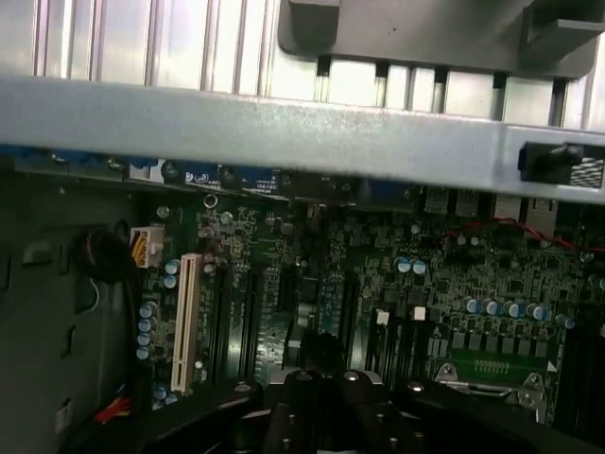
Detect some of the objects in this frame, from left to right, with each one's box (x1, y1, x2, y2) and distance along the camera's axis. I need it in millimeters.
- silver metal bar: [0, 78, 605, 203]; 86 mm
- black cable bundle: [72, 228, 142, 386]; 187 mm
- blue silver capacitor: [137, 332, 150, 346]; 235 mm
- blue silver capacitor: [138, 317, 157, 333]; 235 mm
- blue silver capacitor: [139, 301, 158, 319]; 235 mm
- green circuit board: [144, 194, 602, 423]; 234 mm
- blue silver capacitor: [154, 386, 167, 400]; 240 mm
- blue silver capacitor: [164, 274, 178, 289]; 234 mm
- blue silver capacitor: [164, 259, 181, 275]; 234 mm
- white PCI slot: [171, 253, 201, 393]; 231 mm
- black memory slot: [209, 269, 232, 384]; 240 mm
- black memory slot: [239, 270, 263, 378]; 240 mm
- black memory slot: [277, 267, 297, 313]; 239 mm
- black memory slot: [338, 273, 359, 367]; 236 mm
- black memory slot: [365, 310, 380, 372]; 237 mm
- black memory slot: [381, 313, 399, 390]; 236 mm
- blue silver capacitor: [396, 257, 412, 273]; 232 mm
- red wire: [444, 218, 605, 253]; 205 mm
- black plastic latch: [518, 143, 585, 184]; 83 mm

